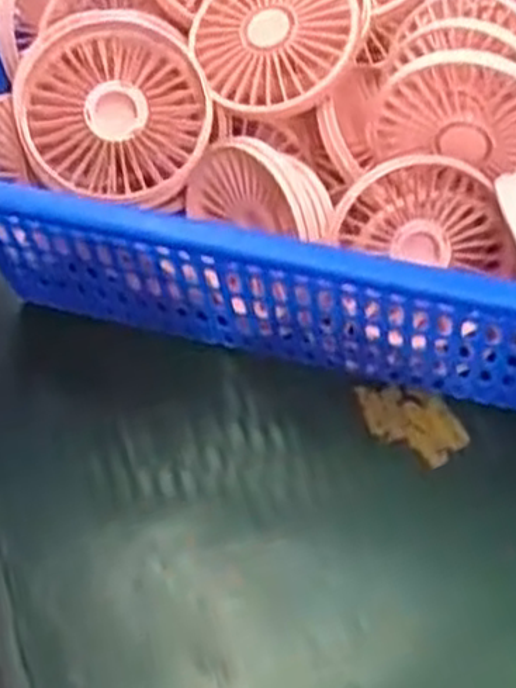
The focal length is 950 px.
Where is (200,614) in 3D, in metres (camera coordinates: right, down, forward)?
(-0.023, 0.109, 0.403)

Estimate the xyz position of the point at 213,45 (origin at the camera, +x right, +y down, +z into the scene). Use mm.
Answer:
(-24, -155, 483)

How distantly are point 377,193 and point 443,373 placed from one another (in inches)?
3.68

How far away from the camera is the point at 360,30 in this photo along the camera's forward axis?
18.11 inches

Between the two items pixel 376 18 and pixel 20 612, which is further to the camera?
pixel 376 18

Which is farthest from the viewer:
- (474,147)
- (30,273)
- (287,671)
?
(30,273)

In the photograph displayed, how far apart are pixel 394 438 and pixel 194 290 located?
4.62 inches

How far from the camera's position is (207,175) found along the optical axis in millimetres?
459

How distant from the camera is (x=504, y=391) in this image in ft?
1.47

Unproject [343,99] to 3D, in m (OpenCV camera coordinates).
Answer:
(0.042, -0.122, 0.460)

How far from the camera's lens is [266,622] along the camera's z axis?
15.74 inches

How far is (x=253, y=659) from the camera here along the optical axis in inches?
15.36

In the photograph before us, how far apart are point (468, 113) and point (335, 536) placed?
20.1 cm

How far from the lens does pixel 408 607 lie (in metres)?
0.41

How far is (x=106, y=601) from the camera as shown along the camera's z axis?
41.7 cm

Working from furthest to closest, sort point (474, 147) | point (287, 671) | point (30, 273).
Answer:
point (30, 273) → point (474, 147) → point (287, 671)

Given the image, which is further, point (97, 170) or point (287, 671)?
point (97, 170)

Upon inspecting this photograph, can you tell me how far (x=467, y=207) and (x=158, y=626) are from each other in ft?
0.75

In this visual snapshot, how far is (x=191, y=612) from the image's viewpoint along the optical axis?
0.40 m

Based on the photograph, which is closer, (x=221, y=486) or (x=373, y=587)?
(x=373, y=587)

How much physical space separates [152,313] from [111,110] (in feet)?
0.33

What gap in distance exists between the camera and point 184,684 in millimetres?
386
